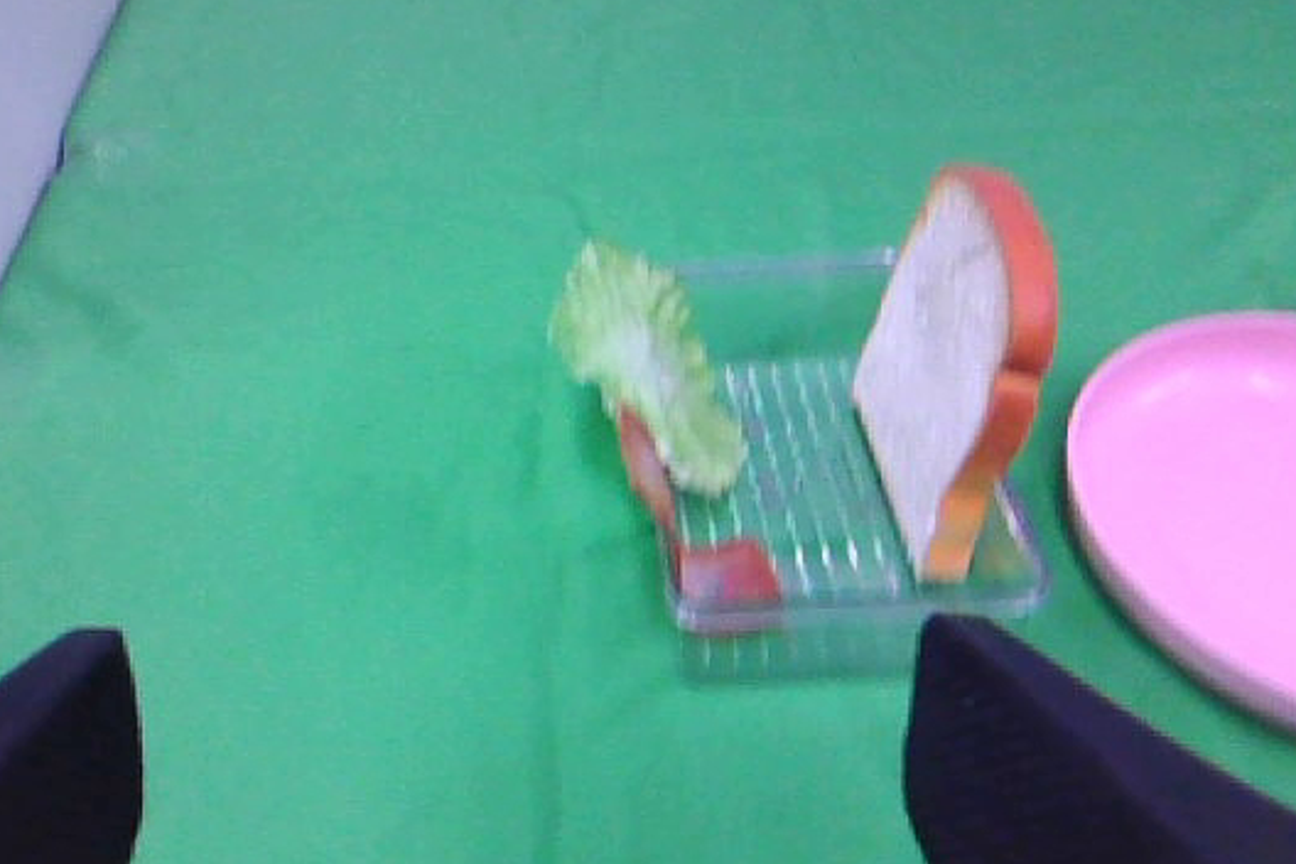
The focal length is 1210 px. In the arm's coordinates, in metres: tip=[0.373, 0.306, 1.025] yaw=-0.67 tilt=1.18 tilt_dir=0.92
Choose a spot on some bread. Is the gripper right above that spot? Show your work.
Bread: at (956, 354)
Where the gripper would land: below the image
Gap right in the image: about 0.160 m
Gap up in the image: about 0.268 m
Image right, in the arm's axes = (cos(yaw), sin(yaw)) = (cos(-0.67), sin(-0.67)) = (0.784, -0.621)
Image up, in the arm's axes = (-sin(yaw), cos(yaw)) = (0.621, 0.784)
Move = gap right * image right + gap up * image up = 0.160 * (0.784, -0.621) + 0.268 * (0.621, 0.784) = (0.292, 0.111) m
Goal = tip + move = (0.373, 0.306) + (0.292, 0.111) = (0.665, 0.417) m
Length of the move = sqrt(0.292^2 + 0.111^2) = 0.312 m
Lined up (within 0.02 m)? 0.312 >= 0.02, so no
